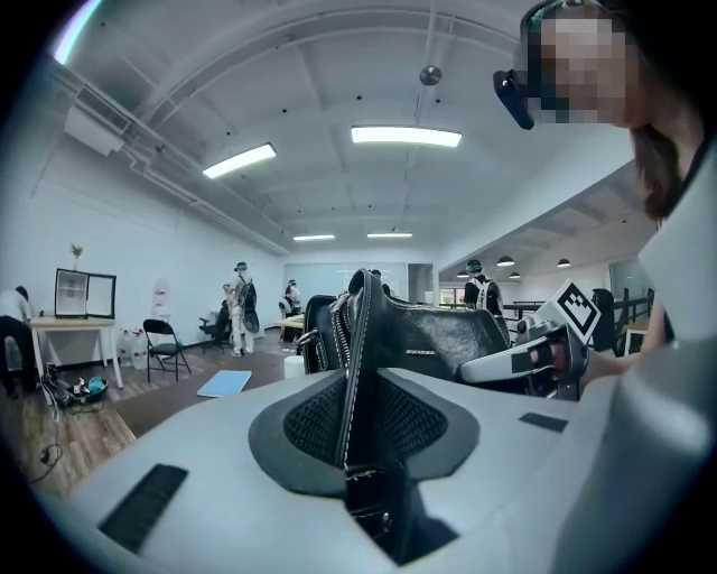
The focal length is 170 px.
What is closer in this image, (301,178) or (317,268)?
(301,178)

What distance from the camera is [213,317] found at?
297.8 centimetres

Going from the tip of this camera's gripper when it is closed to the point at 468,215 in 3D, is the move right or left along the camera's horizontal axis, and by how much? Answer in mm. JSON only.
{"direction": "right", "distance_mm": 2536}

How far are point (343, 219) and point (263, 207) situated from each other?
2.403 m

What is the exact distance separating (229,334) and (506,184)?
592.4 centimetres

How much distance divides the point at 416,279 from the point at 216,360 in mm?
5670

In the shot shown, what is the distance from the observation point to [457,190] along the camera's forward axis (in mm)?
3530

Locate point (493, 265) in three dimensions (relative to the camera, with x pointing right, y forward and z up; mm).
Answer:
(5424, 5871, 810)

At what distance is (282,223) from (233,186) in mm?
1965

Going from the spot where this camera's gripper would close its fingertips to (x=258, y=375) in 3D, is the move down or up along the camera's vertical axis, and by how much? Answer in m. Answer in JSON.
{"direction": "down", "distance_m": 0.349}

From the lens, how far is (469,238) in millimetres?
3483

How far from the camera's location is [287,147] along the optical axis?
2.441 meters

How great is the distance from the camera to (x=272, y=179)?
3.299m

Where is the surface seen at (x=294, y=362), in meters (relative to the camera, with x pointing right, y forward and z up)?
(-0.175, 0.404, -0.204)

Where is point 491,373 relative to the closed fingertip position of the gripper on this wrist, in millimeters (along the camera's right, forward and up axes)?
(116, 17, -32)

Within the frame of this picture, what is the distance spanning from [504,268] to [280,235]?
9.036 m

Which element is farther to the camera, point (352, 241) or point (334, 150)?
point (352, 241)

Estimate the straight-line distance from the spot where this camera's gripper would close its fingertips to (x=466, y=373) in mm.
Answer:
114

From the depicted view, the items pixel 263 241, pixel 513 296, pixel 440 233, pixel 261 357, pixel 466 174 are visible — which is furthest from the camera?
pixel 513 296

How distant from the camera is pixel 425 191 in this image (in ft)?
12.380

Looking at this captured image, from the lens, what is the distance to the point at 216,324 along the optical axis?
2570mm

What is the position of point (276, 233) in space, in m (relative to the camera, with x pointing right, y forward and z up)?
(-2.795, 5.125, 1.693)

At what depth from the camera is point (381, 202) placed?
4.423 m

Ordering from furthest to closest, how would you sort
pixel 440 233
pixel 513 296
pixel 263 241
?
pixel 513 296 > pixel 440 233 > pixel 263 241

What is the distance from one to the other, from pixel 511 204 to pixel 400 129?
218.2cm

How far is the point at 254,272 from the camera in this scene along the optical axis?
446.4cm

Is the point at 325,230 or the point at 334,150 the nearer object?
the point at 334,150
